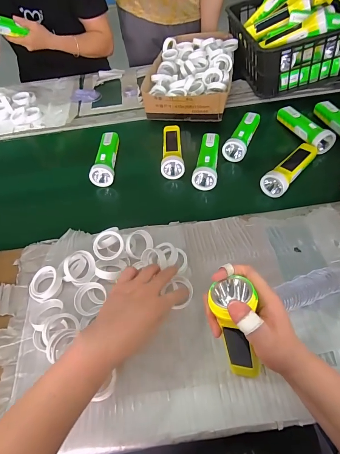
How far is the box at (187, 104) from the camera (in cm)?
79.9
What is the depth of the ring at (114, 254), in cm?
49.8
